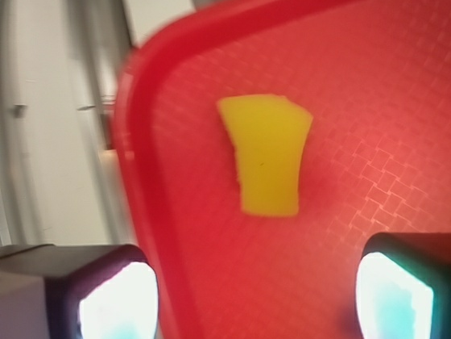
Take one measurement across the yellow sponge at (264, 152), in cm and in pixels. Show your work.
True span: about 7.7 cm
Opposite edges: (264, 94), (264, 216)
Span in pixels = 216 - 94 = 122 px
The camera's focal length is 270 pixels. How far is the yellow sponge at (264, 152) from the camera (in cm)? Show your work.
Distance from the camera = focal length * true span / span in pixels = 270 * 7.7 / 122 = 17.0 cm
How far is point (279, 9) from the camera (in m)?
0.164
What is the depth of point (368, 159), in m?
0.159
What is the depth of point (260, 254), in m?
0.167
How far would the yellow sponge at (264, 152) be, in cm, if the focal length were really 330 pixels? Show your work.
Distance from the camera = focal length * true span / span in pixels = 330 * 7.7 / 122 = 20.8 cm
